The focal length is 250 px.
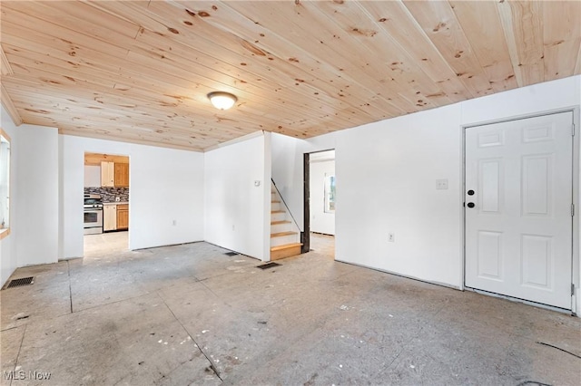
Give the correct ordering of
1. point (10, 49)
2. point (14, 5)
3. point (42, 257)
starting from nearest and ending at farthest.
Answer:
1. point (14, 5)
2. point (10, 49)
3. point (42, 257)

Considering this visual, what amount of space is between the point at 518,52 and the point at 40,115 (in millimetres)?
5504

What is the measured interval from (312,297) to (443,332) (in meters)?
1.27

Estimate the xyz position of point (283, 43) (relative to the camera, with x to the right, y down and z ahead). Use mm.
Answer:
(-49, -1086, 1783)

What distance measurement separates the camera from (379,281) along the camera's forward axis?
334 cm

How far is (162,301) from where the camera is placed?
2.69 metres

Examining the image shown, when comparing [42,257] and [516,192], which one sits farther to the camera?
[42,257]

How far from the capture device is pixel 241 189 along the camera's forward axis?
15.9 feet

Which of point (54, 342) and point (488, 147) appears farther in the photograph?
point (488, 147)

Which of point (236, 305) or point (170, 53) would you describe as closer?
point (170, 53)

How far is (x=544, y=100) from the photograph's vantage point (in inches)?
98.7

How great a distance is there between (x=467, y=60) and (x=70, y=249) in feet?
20.5

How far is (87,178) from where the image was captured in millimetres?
7492

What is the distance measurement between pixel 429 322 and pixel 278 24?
8.99ft

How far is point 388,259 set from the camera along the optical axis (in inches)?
144

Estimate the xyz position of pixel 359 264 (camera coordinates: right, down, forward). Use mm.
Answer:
(1116, 1160, 4016)

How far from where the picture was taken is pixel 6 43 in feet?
5.79

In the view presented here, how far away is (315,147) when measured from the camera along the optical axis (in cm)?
479

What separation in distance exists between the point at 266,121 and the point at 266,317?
8.84ft

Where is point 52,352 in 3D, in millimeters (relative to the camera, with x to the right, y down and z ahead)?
(-1751, 1178, 1812)

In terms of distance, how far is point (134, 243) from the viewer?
5.09 metres

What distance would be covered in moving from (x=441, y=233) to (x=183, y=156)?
5349 millimetres

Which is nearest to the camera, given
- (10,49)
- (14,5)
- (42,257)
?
(14,5)
